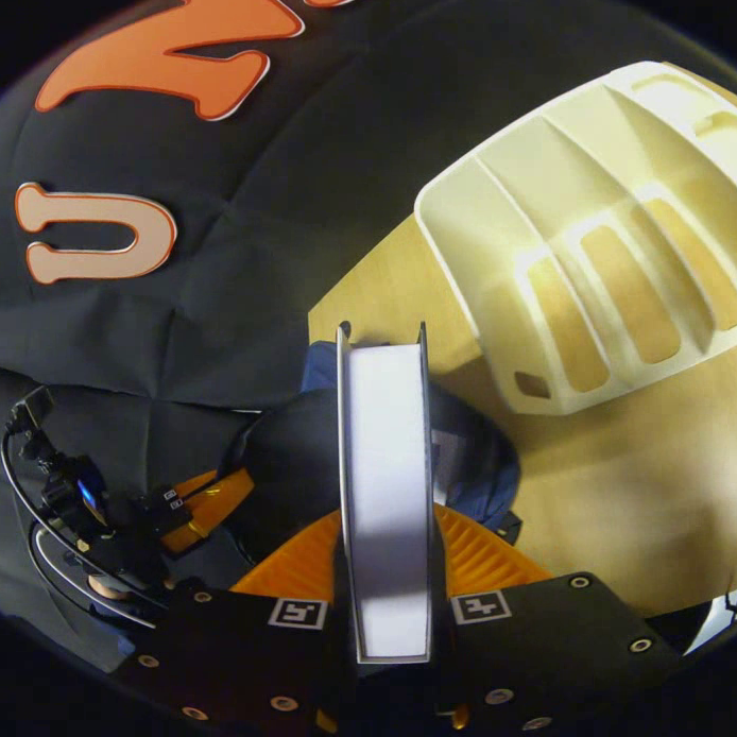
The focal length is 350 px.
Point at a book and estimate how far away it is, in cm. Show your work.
Location: (386, 482)
Edge pixels: (341, 499), (432, 494)
Apparent span = √((432 − 341)² + (499 − 494)²) = 91 px
Physical span ≈ 3.1 cm
Distance from the camera = focal length × physical span / apparent span = 350 × 3.1 / 91 = 11.9 cm
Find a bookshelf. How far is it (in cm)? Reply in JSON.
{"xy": [627, 238], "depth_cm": 28.0}
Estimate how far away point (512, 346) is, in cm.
32.5
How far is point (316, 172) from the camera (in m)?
0.395
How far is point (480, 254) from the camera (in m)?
0.351
